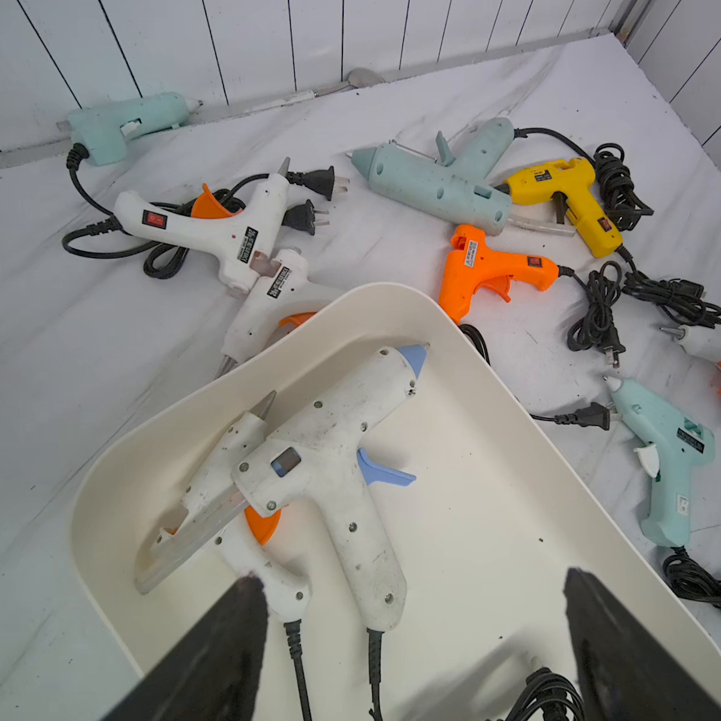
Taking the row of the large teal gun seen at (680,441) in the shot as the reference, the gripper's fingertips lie below it.
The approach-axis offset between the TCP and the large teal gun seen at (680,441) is 0.224 m.
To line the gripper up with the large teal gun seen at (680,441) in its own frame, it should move 0.244 m right and 0.131 m down.
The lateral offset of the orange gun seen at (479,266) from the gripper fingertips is 0.072 m right.
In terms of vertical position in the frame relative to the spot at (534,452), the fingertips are further down.
